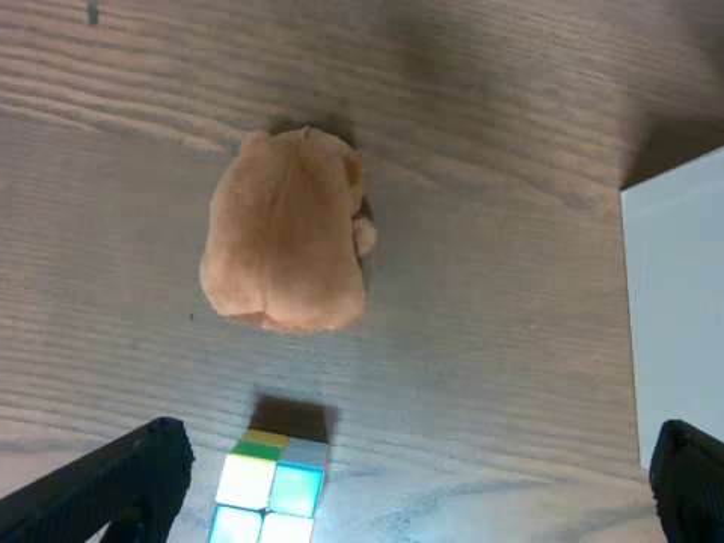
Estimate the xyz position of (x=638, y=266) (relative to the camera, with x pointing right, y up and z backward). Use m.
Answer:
(0.182, 0.004, -0.303)

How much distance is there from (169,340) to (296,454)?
10.5 centimetres

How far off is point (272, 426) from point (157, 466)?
0.223m

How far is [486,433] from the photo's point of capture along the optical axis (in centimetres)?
30.8

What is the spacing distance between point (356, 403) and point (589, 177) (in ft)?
0.710

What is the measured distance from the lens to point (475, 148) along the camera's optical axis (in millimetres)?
321

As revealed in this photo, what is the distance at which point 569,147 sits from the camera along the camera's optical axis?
322 mm

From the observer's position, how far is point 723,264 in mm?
233

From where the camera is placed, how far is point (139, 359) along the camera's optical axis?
0.308 meters

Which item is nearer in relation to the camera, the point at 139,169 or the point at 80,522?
the point at 80,522

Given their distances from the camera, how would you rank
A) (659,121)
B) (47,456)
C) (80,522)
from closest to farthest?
(80,522)
(47,456)
(659,121)

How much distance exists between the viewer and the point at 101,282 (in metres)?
0.311

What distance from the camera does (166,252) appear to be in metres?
0.313

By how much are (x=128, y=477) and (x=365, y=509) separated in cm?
25.1

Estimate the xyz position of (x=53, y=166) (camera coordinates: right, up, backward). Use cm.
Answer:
(-18.5, 6.3, -31.5)

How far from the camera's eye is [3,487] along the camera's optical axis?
302 millimetres

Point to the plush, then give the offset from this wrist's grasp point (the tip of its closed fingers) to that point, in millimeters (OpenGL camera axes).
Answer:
[287, 234], offset (-43, 51, -137)

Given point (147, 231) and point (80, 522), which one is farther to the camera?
point (147, 231)
